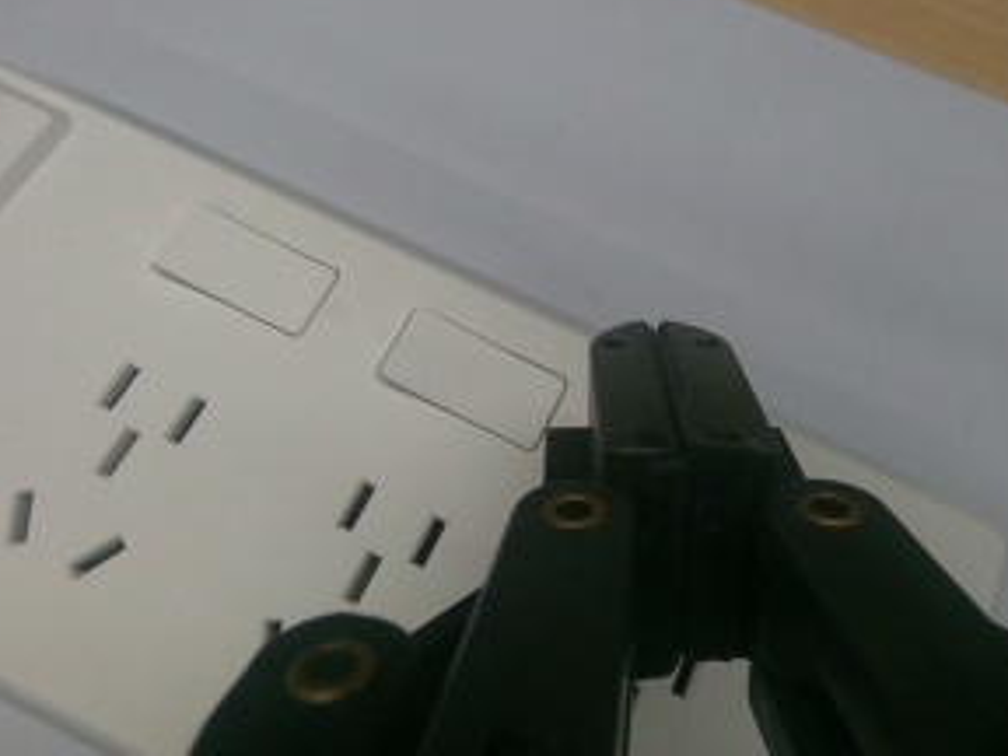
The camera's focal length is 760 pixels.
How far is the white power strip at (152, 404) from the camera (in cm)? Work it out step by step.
Real span ≈ 8.6 cm
Opposite edges: (17, 692), (258, 179)
Span in the image = √((258 - 17)² + (692 - 179)²) = 567 px
Depth = focal length × real span / span in the image = 760 × 8.6 / 567 = 11.5 cm
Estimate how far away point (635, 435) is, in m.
0.080
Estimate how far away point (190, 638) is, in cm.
10.9
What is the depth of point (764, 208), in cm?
16.8
